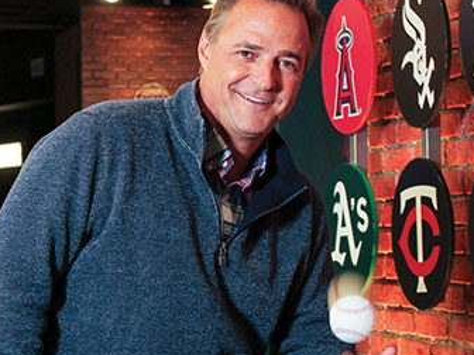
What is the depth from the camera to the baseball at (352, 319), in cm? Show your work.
Opposite edges: (352, 294), (352, 344)
Actual size across the view ≈ 9.7 cm
Apparent size = 344 − 294 = 50 px
Focal length ≈ 1100 px
Distance = focal length × actual size ÷ apparent size = 1100 × 9.7 ÷ 50 = 213.4 cm
